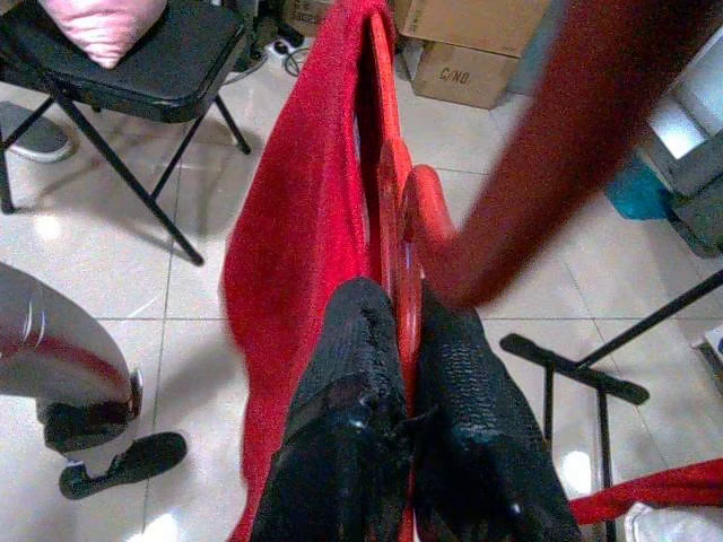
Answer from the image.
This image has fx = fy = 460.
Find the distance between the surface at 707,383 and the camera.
114.5 centimeters

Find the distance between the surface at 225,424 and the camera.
80.6 centimeters

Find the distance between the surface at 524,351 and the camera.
104.1 centimeters

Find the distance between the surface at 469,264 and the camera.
6.7 centimeters

